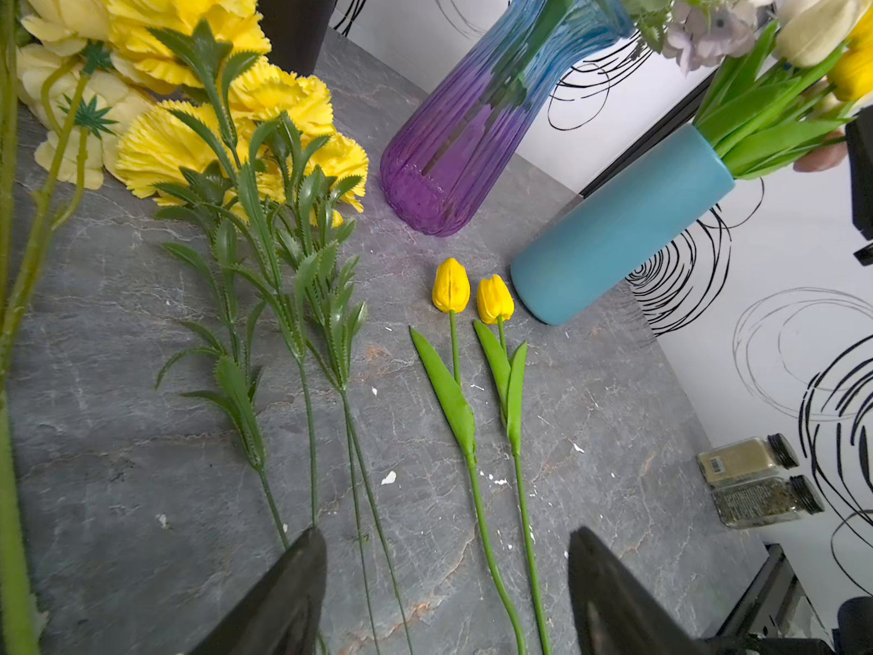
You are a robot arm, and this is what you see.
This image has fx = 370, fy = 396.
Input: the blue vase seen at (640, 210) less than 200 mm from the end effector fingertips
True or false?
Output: False
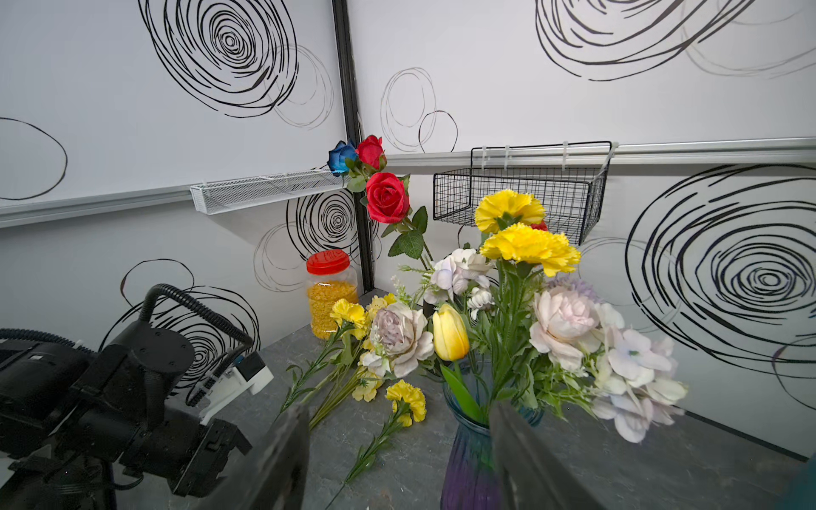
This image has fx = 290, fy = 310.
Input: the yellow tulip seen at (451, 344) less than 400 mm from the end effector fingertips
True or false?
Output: True
